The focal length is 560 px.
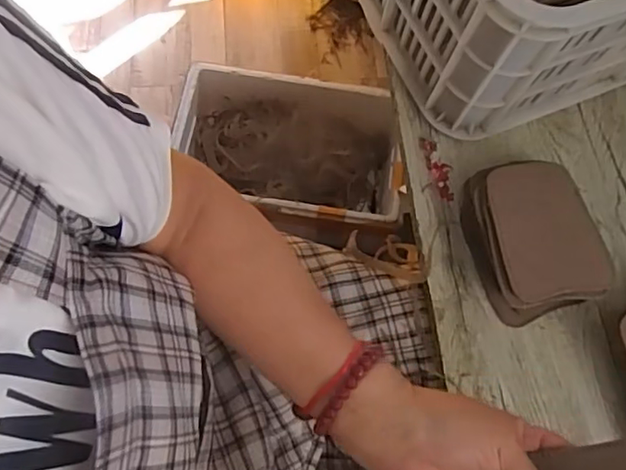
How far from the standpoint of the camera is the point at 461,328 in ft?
1.659

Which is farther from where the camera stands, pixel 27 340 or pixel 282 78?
pixel 282 78

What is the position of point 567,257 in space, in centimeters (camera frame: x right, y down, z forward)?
(21.5, 1.7, 48.3)

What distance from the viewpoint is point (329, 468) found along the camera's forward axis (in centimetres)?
58.3

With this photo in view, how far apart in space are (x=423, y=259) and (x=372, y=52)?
86.8 centimetres

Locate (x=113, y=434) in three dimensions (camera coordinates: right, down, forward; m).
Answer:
(-0.076, 0.075, 0.221)

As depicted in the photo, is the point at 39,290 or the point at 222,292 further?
the point at 222,292

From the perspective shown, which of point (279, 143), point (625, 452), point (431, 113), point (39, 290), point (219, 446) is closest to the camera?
point (39, 290)

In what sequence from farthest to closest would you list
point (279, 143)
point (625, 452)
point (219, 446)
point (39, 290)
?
1. point (279, 143)
2. point (219, 446)
3. point (625, 452)
4. point (39, 290)

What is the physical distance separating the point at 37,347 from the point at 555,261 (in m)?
0.407

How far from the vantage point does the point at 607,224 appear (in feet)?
1.808

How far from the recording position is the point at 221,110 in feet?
3.637

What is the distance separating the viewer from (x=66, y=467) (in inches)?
9.01

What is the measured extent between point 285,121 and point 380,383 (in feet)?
2.405

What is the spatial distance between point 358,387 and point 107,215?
0.605 feet

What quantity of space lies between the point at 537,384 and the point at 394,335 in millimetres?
126

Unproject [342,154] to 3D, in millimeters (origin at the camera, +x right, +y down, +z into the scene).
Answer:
(53, -147, 1010)

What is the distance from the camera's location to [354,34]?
50.73 inches

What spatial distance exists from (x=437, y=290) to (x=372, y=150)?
2.263 ft

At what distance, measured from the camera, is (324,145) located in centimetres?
99.7

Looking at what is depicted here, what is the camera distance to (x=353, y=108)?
42.30 inches

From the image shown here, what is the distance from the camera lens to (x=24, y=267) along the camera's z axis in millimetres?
206

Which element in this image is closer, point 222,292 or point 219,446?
point 222,292
